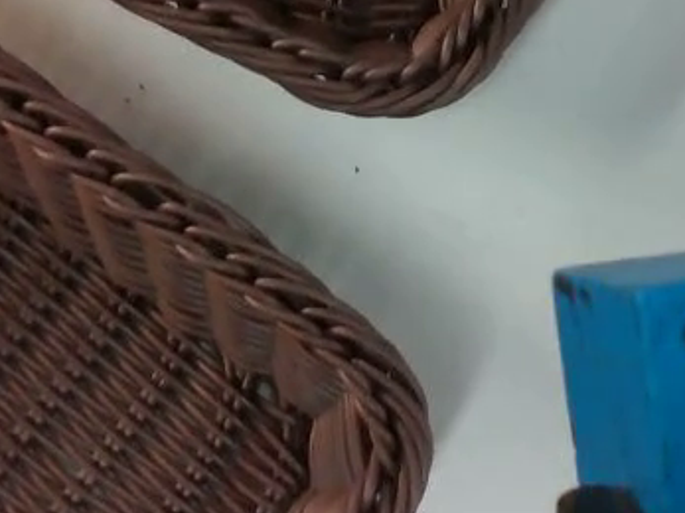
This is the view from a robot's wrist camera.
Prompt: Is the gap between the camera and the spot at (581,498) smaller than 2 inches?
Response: no

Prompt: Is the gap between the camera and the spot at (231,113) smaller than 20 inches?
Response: yes

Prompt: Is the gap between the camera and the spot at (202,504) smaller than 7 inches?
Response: no

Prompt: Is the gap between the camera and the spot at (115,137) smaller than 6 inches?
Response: no

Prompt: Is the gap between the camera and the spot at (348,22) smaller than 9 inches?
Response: no

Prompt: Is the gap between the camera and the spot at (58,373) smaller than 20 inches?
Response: yes

